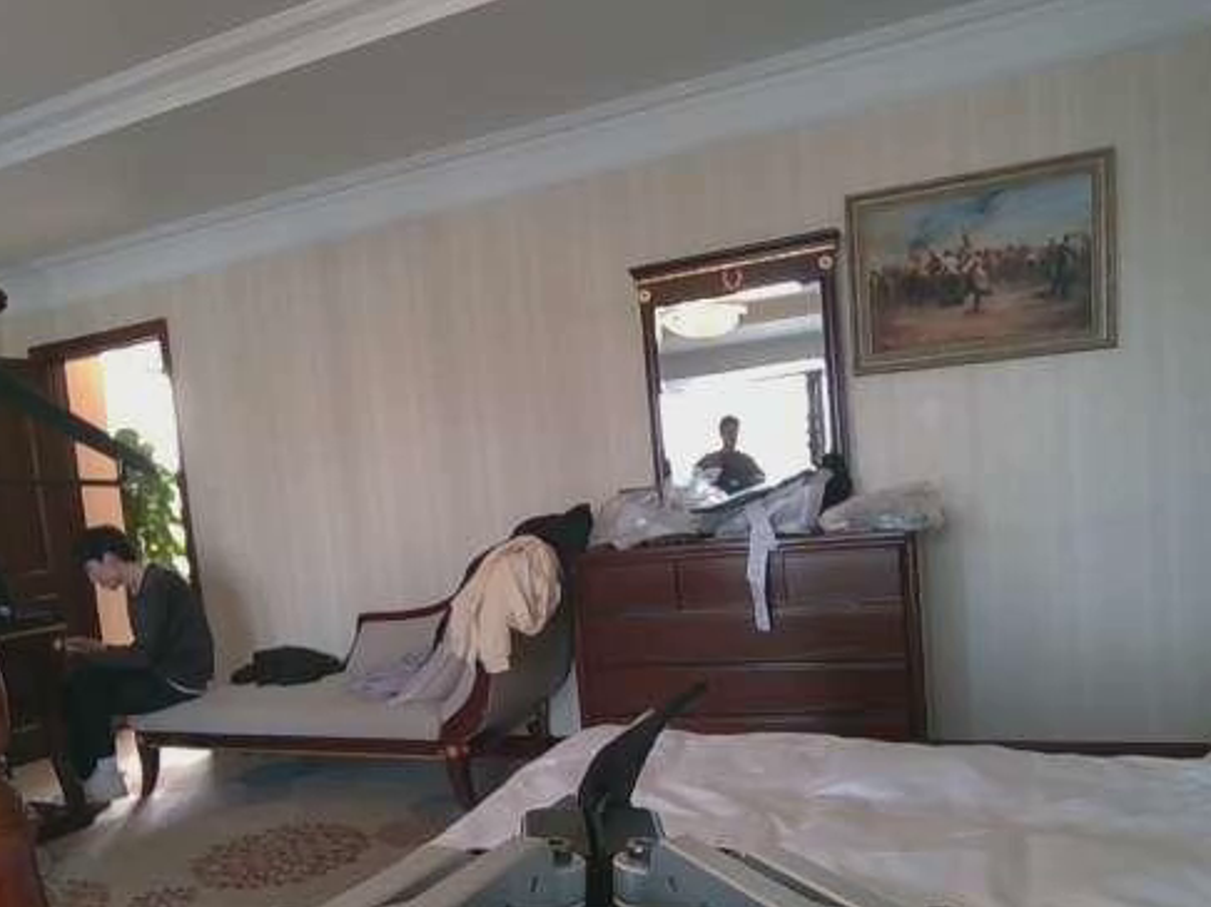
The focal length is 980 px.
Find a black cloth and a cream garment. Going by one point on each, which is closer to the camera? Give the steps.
Black cloth: at (173, 649), depth ≈ 403.1 cm
Cream garment: at (509, 594), depth ≈ 325.8 cm
Depths: 325.8 < 403.1
Closer to the camera: cream garment
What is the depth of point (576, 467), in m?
3.940
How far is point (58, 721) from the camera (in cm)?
377.9
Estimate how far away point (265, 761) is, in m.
4.496
